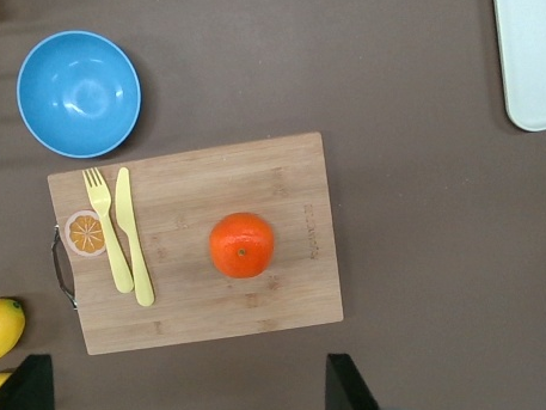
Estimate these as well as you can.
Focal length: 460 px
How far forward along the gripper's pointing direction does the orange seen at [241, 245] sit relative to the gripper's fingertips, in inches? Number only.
13.3
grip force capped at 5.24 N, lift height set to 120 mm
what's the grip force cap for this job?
5.24 N
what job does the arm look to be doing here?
It looks like a pick-and-place or tidying task with fruit and tableware around a cutting board.
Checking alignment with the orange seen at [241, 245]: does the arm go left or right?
right
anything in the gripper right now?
no, nothing
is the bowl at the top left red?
No, it's blue.
